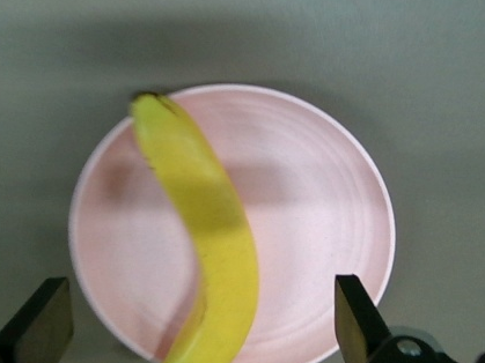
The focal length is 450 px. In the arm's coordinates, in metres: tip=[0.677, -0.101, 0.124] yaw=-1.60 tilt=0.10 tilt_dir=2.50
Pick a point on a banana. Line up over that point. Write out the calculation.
Banana: pixel (214, 238)
Where the gripper would land: (221, 198)
Error right in the image ≈ -0.004 m
Error up in the image ≈ -0.023 m
Image right, in the arm's axes = (cos(yaw), sin(yaw)) = (cos(-1.60), sin(-1.60)) = (-0.029, -1.000)
Image up, in the arm's axes = (-sin(yaw), cos(yaw)) = (1.000, -0.029)
Move = error right · image right + error up · image up = -0.004 · (-0.029, -1.000) + (-0.023) · (1.000, -0.029) = (-0.023, 0.005) m
Goal = tip + move = (0.677, -0.101) + (-0.023, 0.005) = (0.654, -0.096) m
Length of the move = √((-0.023)² + 0.005²) = 0.024 m
Lined up to begin with (within 0.02 m)? 0.024 ≥ 0.02, so no
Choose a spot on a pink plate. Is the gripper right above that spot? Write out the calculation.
Pink plate: pixel (311, 214)
Where the gripper would land: (221, 198)
Error right in the image ≈ 0.055 m
Error up in the image ≈ -0.022 m
Image right, in the arm's axes = (cos(yaw), sin(yaw)) = (cos(-1.60), sin(-1.60)) = (-0.029, -1.000)
Image up, in the arm's axes = (-sin(yaw), cos(yaw)) = (1.000, -0.029)
Move = error right · image right + error up · image up = 0.055 · (-0.029, -1.000) + (-0.022) · (1.000, -0.029) = (-0.024, -0.054) m
Goal = tip + move = (0.677, -0.101) + (-0.024, -0.054) = (0.653, -0.155) m
Length of the move = √((-0.024)² + (-0.054)²) = 0.059 m
Lined up (within 0.02 m)? 0.059 ≥ 0.02, so no
